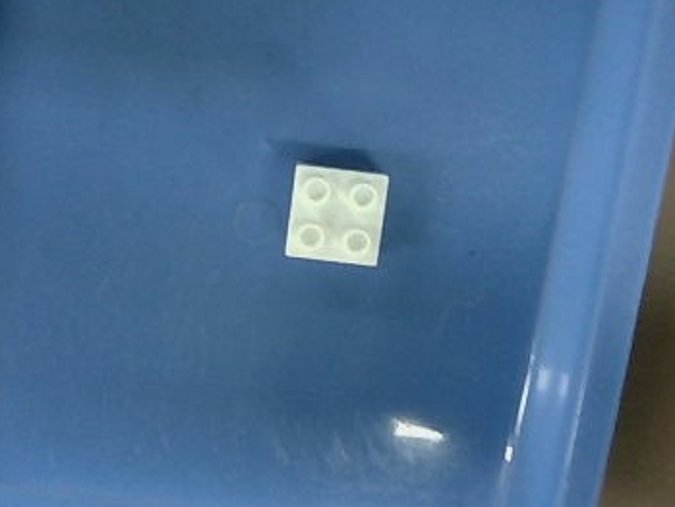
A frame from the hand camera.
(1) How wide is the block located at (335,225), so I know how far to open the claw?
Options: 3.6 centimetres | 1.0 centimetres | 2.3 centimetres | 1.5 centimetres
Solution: 3.6 centimetres
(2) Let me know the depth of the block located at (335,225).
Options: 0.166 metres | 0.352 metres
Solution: 0.352 metres
